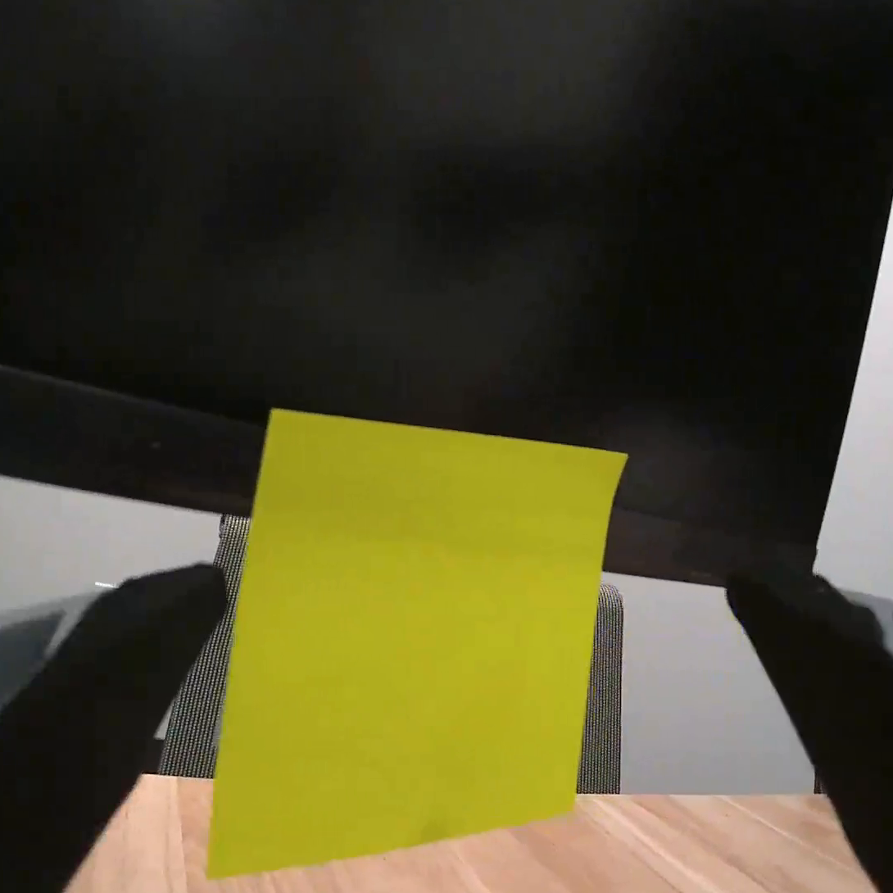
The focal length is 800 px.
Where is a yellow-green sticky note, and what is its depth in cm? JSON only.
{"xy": [419, 577], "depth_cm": 13.8}
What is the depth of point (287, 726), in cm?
12.5
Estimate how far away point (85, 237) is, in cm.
10.2
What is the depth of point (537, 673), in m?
0.15
